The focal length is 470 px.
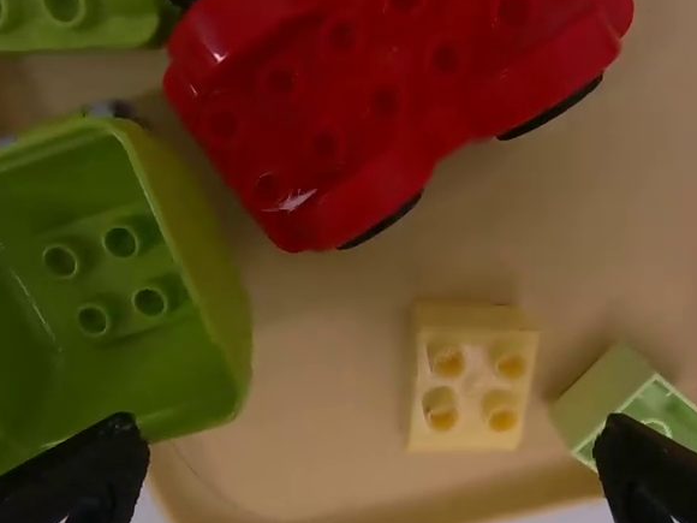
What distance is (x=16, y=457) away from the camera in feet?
0.358

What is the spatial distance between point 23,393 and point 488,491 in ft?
0.469

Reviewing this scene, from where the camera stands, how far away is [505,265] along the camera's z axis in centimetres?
13.7

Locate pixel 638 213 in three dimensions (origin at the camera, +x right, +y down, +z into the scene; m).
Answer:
(0.084, -0.014, 0.131)

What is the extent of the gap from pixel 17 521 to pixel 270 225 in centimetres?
7.2

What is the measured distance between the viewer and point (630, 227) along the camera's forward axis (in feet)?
0.435

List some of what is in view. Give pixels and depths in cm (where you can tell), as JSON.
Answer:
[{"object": "pale yellow four-stud block", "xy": [475, 380], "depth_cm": 12.6}, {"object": "light green block", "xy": [644, 411]}]

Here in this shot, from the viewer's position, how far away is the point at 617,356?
13.9 centimetres

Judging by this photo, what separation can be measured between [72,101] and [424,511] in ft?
0.551

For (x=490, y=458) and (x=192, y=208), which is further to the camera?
(x=490, y=458)

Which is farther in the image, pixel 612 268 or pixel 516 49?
pixel 612 268

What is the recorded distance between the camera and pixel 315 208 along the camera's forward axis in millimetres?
106

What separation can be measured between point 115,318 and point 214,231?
0.117ft

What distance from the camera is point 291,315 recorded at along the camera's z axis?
0.470 ft

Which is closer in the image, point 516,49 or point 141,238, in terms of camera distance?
point 516,49

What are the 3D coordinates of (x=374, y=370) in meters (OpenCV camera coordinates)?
(0.008, 0.035, 0.147)

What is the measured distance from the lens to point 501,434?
0.418 feet

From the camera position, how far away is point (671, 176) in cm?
12.8
